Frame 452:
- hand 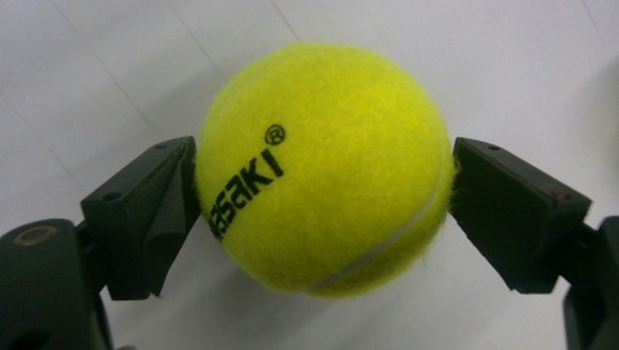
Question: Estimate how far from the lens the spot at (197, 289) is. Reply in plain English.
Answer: Around 117 mm.

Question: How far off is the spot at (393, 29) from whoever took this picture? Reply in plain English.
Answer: The spot at (393, 29) sits about 127 mm away.

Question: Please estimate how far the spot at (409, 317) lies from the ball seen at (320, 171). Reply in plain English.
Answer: It comes to 110 mm.

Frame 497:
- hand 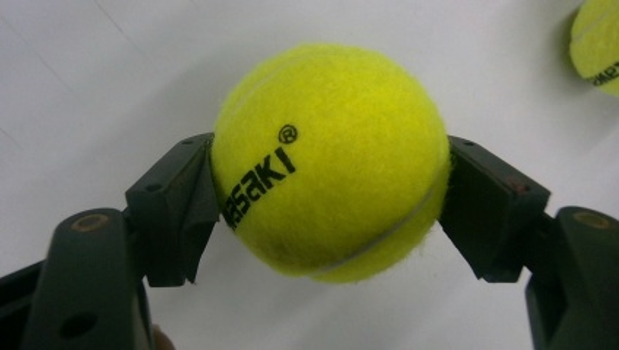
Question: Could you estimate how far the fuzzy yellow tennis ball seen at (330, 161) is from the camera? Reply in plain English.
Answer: Around 75 mm.

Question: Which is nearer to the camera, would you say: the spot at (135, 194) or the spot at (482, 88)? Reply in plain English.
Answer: Closer: the spot at (135, 194)

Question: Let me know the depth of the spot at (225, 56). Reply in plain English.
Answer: I'd estimate 138 mm.

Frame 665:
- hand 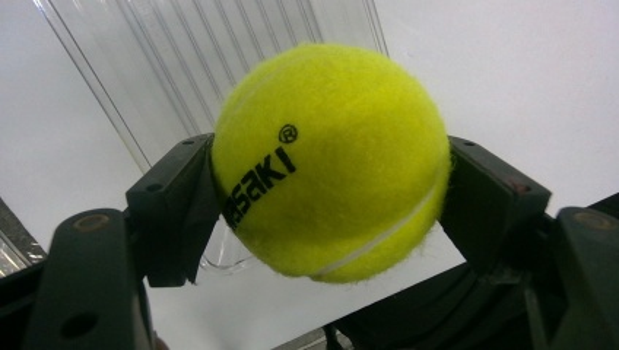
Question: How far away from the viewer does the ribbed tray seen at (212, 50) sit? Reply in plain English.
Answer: About 169 mm from the camera.

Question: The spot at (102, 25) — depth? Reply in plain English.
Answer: That's 156 mm.

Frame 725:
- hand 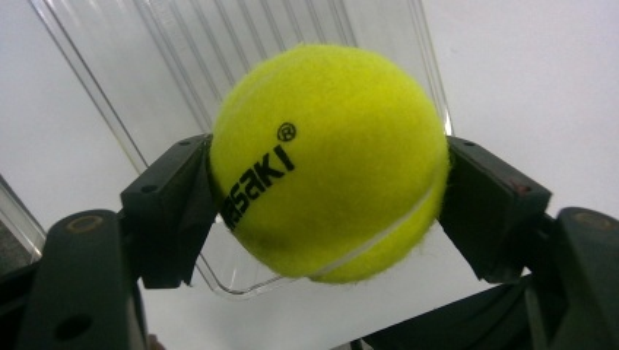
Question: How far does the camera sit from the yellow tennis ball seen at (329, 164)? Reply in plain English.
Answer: That's 75 mm.

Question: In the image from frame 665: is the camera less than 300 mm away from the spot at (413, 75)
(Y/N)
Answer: Y.

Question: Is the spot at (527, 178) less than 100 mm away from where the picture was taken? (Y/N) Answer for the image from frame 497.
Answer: Y.

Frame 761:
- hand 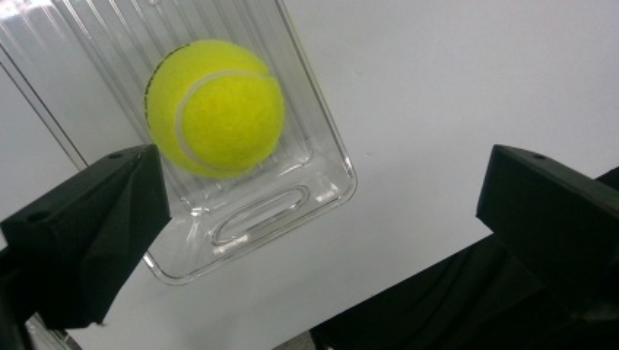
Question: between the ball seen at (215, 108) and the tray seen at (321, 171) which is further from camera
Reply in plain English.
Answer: It's the tray.

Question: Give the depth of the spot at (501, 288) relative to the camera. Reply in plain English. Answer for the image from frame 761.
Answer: About 329 mm.

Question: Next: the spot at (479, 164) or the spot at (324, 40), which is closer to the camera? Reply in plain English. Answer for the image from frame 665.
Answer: That's the spot at (479, 164).

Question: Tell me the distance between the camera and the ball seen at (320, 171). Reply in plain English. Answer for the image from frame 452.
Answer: Maybe 54 mm.

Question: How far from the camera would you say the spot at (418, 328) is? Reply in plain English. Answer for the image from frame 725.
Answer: It's roughly 294 mm from the lens.

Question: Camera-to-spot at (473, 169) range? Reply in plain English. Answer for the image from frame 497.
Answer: Estimated at 85 mm.

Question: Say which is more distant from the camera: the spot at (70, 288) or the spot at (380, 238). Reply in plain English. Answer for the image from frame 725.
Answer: The spot at (380, 238) is farther.

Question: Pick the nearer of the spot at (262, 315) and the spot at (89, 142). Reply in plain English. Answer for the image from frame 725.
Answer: The spot at (89, 142) sits closer.

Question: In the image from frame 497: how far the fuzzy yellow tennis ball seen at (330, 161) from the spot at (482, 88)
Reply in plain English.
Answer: Around 135 mm.

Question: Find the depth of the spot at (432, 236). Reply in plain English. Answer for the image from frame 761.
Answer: 253 mm.

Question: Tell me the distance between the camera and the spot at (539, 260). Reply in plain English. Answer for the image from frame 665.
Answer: The spot at (539, 260) sits about 74 mm away.

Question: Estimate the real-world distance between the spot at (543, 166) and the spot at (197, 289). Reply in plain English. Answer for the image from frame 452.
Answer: I'd say 160 mm.

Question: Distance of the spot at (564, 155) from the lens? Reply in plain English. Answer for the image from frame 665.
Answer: Maybe 237 mm.

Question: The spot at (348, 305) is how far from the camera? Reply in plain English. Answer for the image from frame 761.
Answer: Maybe 252 mm.

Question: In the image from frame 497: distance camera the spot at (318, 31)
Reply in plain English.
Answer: I'd say 145 mm.

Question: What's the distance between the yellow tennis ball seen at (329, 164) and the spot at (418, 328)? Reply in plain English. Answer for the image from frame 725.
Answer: About 281 mm apart.

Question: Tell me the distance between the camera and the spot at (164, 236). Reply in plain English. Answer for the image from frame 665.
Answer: I'd say 75 mm.

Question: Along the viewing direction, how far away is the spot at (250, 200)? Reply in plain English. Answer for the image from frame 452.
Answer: It's about 61 mm away.

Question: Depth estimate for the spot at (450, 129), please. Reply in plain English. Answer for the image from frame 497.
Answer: The camera is 167 mm from the spot at (450, 129).

